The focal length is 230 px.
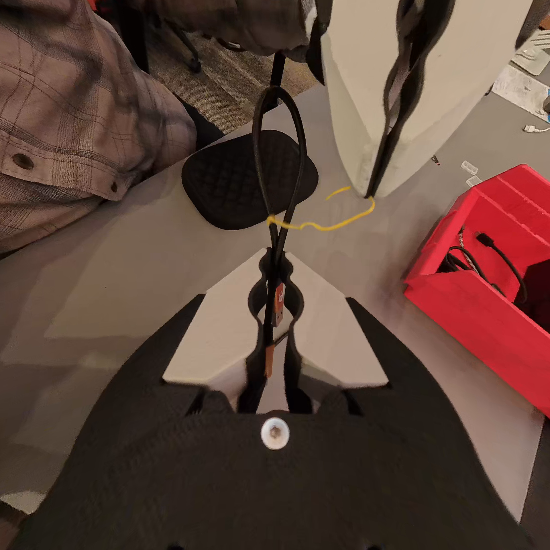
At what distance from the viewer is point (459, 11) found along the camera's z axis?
71 mm

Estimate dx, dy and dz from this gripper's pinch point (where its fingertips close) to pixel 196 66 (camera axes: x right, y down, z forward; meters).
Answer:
(-0.495, -1.290, 1.294)

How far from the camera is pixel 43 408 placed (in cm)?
20.0

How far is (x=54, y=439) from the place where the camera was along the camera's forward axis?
0.194 m

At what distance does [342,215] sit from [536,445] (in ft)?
1.200

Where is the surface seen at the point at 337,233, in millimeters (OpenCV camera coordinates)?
(89, -60, 328)

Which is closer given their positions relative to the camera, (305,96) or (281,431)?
(281,431)

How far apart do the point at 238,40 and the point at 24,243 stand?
291 millimetres

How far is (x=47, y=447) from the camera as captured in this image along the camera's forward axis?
0.192 metres

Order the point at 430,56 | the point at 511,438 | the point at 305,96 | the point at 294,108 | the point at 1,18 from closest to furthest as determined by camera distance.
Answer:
the point at 430,56
the point at 294,108
the point at 1,18
the point at 511,438
the point at 305,96

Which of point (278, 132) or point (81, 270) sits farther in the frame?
point (278, 132)

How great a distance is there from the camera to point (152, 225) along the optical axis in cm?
27.9

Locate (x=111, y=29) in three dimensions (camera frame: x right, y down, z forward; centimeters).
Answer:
(-20.4, -30.7, 28.8)

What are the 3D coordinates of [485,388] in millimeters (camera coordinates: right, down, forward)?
(263, 141, 287)

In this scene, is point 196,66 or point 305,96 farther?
point 196,66

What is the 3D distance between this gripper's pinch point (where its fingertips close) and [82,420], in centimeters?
22.6

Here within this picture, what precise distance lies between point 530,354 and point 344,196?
0.279 meters

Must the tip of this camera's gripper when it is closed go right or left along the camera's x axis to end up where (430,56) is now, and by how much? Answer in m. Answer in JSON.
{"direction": "right", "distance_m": 0.050}

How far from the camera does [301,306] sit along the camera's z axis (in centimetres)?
9.0

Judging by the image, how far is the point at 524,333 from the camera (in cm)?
22.1

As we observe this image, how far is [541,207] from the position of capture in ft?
1.006

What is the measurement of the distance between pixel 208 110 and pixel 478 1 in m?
1.676

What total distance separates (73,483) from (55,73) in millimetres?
298

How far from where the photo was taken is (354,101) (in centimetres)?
7.9

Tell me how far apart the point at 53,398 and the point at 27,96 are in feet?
0.821

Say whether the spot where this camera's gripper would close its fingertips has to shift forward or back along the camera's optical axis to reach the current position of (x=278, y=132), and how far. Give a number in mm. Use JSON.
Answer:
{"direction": "forward", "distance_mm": 197}

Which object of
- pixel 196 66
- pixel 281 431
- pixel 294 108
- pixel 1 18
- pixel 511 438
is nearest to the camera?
pixel 281 431
